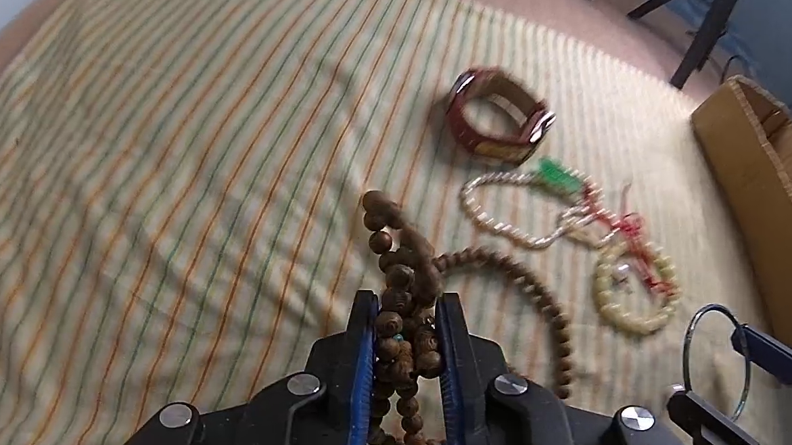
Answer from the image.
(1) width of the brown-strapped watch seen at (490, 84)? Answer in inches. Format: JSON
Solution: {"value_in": 2.1}
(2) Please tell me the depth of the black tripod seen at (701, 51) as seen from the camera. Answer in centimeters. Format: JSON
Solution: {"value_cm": 33.7}
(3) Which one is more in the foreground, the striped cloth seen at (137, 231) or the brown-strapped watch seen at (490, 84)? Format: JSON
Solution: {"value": "striped cloth"}
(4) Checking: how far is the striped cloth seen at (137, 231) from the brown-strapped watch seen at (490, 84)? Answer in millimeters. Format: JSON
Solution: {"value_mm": 198}
